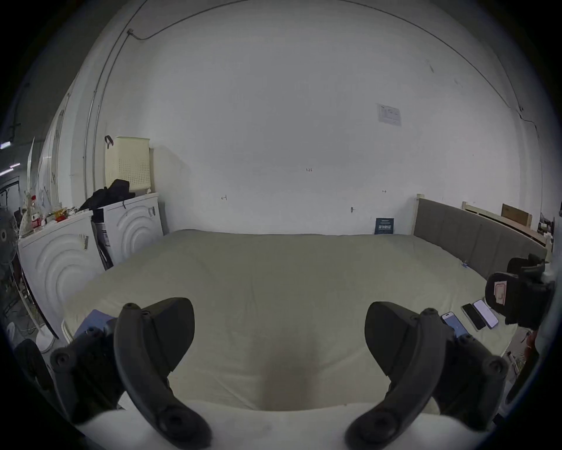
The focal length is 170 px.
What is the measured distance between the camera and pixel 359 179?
1125 mm

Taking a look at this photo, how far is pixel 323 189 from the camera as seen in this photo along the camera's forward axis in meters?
1.16

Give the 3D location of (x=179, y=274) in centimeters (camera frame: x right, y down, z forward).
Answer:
(-45.3, 22.0, 63.3)

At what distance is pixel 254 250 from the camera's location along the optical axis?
93.2 centimetres

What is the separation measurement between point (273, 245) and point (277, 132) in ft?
2.58

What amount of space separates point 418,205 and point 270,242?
1.22m

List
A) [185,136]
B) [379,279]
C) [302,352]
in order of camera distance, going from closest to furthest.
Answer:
[302,352] < [379,279] < [185,136]

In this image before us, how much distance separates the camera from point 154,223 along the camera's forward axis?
1113 millimetres

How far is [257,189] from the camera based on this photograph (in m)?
1.19

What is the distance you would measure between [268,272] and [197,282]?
30.4cm

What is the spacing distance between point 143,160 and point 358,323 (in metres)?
1.74

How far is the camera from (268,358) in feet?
1.04

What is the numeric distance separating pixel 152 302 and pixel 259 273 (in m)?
0.46

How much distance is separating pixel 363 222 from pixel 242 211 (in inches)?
37.59

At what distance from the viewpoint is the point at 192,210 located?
1.27 m

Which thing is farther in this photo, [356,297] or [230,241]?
[230,241]

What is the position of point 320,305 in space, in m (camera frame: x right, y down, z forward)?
(0.128, 0.262, 0.500)

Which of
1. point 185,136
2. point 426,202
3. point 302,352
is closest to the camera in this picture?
point 302,352

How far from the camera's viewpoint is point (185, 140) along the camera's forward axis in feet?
3.64

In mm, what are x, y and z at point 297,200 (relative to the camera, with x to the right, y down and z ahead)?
(120, -181, 1196)

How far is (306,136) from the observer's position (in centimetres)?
106.5

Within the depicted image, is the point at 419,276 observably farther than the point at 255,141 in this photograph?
No

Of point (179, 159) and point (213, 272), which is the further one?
point (179, 159)
